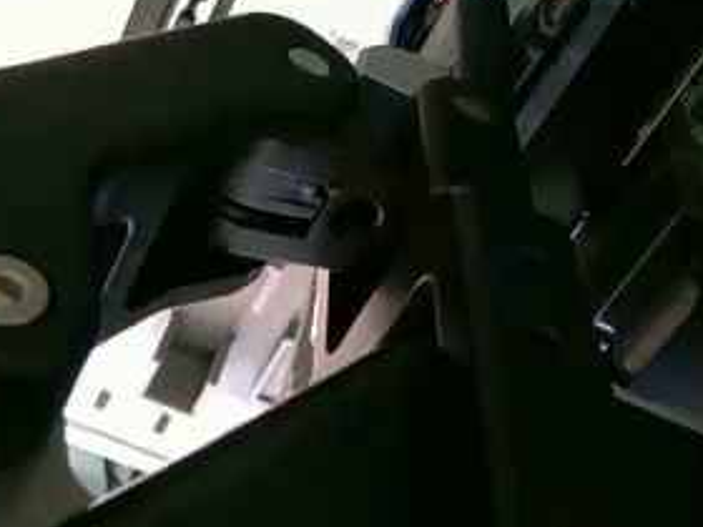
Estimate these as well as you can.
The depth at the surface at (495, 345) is 81 mm.
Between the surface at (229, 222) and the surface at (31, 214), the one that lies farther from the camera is the surface at (229, 222).
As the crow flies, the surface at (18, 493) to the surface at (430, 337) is 36 mm.
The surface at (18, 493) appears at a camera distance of 75 mm.
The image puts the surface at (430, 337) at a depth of 93 mm.
